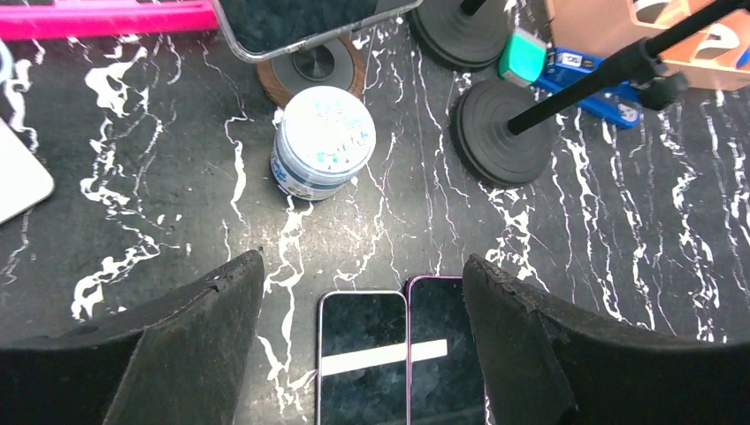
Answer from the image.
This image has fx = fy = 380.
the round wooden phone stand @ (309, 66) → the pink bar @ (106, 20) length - 14.6 cm
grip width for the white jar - 6.4 cm
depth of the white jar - 24.8 cm
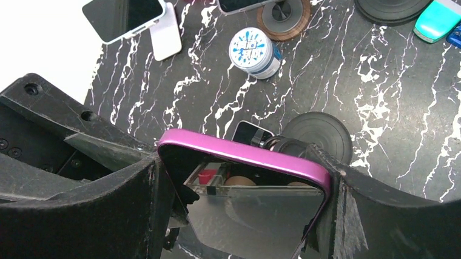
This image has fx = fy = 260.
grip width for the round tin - 6.1 cm
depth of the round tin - 38.5 cm
